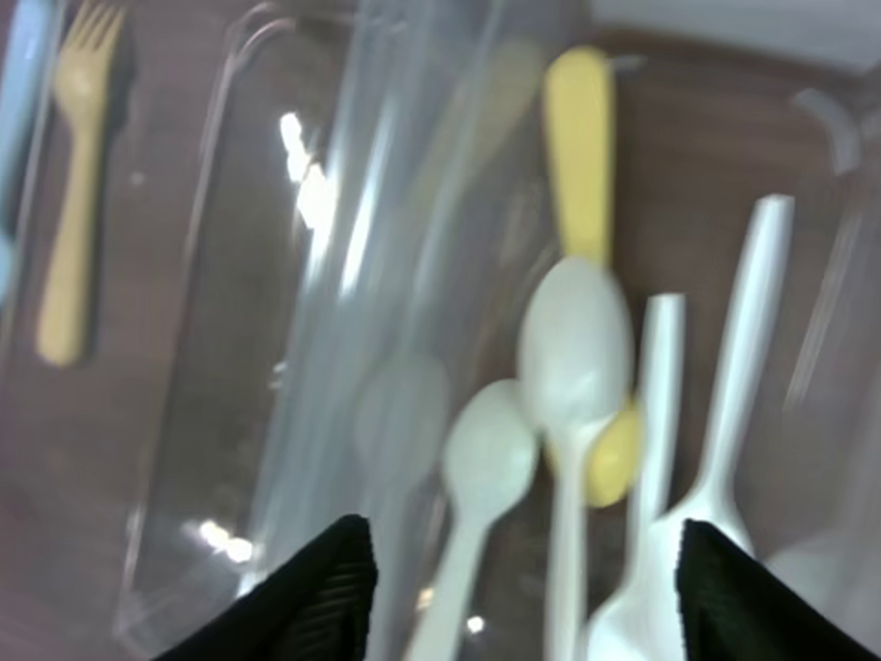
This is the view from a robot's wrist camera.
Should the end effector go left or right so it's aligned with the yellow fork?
Left
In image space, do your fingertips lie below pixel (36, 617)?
No
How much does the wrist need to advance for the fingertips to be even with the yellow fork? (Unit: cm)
21.0 cm
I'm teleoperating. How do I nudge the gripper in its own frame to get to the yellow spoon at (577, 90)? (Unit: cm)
1.7 cm to the right, 6.1 cm up, 14.9 cm forward
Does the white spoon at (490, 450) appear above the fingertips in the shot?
Yes
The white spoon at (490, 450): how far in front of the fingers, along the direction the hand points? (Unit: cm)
11.2 cm
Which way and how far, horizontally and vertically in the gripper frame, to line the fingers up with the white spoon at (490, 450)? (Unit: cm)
1.3 cm to the left, 6.3 cm down
